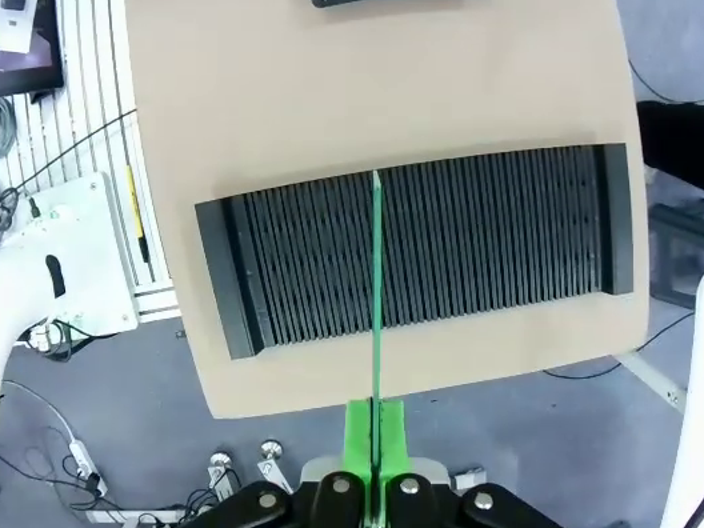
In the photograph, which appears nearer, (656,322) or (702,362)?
(702,362)

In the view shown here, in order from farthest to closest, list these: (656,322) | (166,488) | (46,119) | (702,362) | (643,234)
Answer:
(166,488) → (656,322) → (46,119) → (702,362) → (643,234)

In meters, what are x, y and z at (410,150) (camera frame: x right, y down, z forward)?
(0.064, -0.127, 0.519)

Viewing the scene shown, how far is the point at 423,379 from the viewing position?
572 millimetres

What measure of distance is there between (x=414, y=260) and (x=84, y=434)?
168.7 centimetres

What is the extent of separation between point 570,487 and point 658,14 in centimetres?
183.7

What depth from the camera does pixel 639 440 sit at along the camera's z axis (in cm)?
160.3

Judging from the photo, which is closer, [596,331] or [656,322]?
[596,331]

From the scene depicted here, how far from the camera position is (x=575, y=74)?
496 millimetres

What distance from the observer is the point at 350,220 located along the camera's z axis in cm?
51.3

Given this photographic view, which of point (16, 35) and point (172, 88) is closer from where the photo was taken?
point (172, 88)

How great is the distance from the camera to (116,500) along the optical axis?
5.418ft

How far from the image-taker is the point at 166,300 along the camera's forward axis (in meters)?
0.692

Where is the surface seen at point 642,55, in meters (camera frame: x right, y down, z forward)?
(0.955, -0.719, 1.281)

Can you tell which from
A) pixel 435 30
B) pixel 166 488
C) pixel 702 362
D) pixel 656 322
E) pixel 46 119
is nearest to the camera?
pixel 435 30

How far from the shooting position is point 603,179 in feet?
1.591

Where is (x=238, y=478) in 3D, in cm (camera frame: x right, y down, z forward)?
(-43.1, 78.8, 161.5)

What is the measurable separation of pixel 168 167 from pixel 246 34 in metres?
0.177

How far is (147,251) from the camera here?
67.3 cm

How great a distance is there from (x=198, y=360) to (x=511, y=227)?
40.9 cm

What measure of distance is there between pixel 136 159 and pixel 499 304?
54.1cm

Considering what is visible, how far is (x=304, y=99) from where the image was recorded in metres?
0.508

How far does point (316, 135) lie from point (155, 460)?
157.8 cm
